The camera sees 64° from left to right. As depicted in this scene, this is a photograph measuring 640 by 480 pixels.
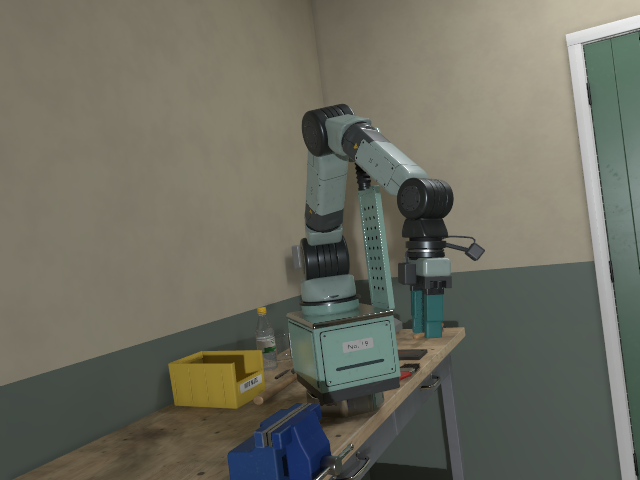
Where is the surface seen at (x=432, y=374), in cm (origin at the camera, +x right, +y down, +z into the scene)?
(40.3, 48.2, 184.5)

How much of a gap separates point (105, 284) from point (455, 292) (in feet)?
5.28

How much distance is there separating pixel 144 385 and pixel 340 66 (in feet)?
6.08

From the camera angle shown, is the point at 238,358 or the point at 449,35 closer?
the point at 238,358

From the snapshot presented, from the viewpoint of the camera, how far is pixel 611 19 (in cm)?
207.5

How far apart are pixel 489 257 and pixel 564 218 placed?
353mm

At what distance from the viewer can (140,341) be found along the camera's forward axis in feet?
4.77

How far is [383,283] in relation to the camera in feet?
4.10

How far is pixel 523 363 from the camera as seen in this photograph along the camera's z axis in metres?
2.30

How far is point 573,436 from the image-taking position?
222.5 cm

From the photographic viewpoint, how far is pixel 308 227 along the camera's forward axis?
127.2cm

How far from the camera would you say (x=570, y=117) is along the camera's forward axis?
2162mm

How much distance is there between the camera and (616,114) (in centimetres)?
208.7

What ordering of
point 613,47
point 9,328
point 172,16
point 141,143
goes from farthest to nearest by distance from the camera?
point 613,47
point 172,16
point 141,143
point 9,328

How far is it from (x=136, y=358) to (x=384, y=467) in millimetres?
1694

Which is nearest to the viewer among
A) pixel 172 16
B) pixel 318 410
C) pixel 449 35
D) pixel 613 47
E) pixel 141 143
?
pixel 318 410

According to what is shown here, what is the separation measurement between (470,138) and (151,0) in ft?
4.75

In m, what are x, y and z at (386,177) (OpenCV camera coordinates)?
(0.119, -0.111, 0.919)

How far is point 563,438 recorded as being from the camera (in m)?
2.24

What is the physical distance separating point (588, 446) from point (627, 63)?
1.60 m

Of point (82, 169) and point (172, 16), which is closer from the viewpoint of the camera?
point (82, 169)

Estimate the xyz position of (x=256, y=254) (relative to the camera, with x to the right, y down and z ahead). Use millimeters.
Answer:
(-247, 56, 2000)

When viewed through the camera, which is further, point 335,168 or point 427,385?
point 427,385
